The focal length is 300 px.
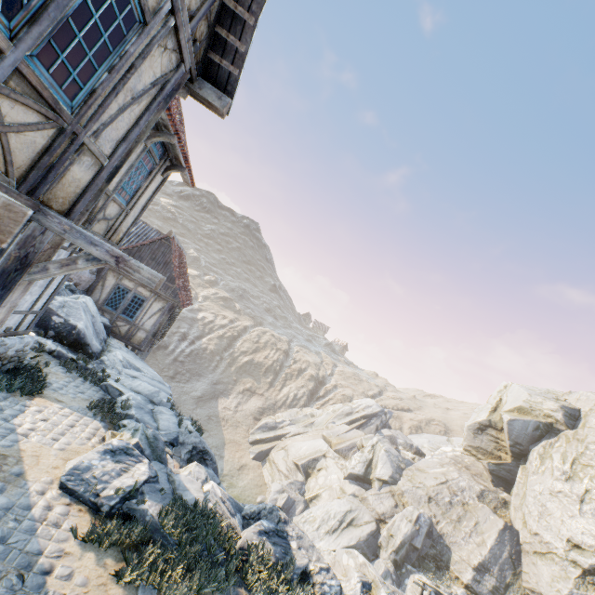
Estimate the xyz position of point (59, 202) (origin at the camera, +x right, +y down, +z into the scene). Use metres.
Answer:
(-2.92, -1.17, 3.65)

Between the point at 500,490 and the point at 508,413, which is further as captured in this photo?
the point at 508,413

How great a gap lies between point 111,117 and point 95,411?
7.44 metres

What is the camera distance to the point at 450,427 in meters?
51.0

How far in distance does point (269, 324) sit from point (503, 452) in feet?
164

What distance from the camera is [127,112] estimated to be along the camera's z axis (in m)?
3.86

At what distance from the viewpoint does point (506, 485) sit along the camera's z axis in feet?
79.0

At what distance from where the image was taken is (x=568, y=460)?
20.3m

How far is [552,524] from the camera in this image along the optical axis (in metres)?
18.5

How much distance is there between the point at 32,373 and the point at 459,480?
1177 inches

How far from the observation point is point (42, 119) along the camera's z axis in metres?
2.85

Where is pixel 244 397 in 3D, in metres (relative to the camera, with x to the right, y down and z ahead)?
(-7.16, 13.63, 40.56)

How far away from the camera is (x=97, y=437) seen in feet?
23.2

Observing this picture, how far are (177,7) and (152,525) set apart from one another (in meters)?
7.78

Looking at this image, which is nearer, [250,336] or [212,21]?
[212,21]

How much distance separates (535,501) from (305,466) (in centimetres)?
1820

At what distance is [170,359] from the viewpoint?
38.6m

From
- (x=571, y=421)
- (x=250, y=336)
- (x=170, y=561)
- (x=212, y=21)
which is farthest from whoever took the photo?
(x=250, y=336)

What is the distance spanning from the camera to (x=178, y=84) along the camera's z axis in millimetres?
4504

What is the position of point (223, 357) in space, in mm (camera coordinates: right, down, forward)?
(-11420, 9266, 45969)

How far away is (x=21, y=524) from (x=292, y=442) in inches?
1246

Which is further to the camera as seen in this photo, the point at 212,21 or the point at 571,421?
the point at 571,421

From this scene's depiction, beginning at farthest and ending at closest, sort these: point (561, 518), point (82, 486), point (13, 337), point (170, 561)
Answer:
point (561, 518) > point (13, 337) > point (82, 486) > point (170, 561)
